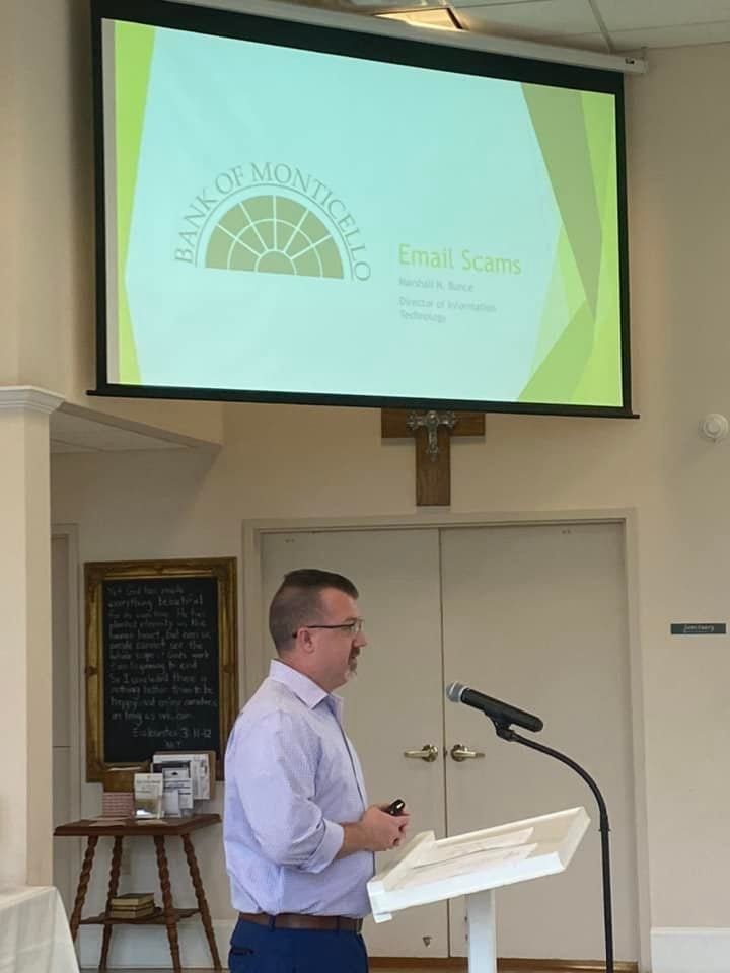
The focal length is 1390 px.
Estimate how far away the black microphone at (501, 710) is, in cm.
305.3
